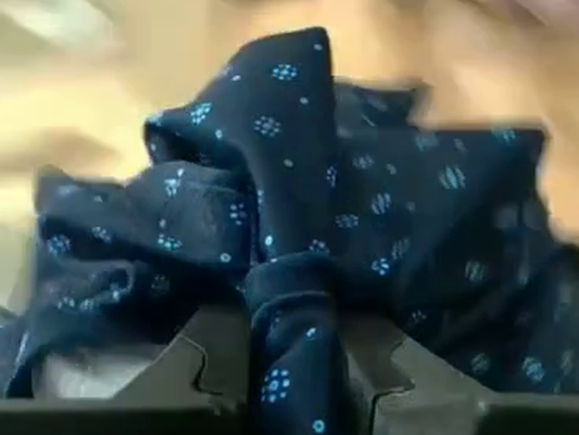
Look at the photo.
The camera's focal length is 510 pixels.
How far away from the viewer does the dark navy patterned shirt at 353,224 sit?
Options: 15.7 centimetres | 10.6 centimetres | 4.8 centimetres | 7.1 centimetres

10.6 centimetres

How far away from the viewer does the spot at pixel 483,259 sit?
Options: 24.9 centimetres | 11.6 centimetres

11.6 centimetres

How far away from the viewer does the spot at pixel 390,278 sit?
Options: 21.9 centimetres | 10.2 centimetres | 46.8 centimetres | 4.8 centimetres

10.2 centimetres

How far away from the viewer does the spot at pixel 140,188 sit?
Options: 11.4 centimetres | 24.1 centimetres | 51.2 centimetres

11.4 centimetres

